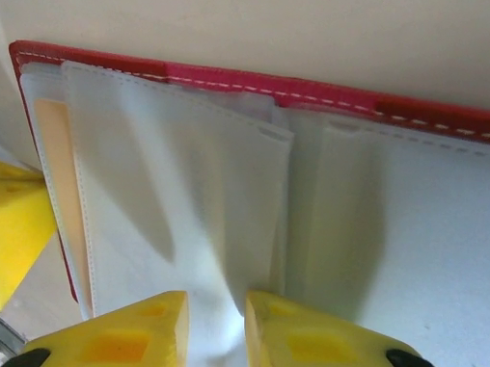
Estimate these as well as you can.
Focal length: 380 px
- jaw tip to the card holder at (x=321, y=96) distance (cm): 5.7
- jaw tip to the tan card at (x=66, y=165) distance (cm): 6.2
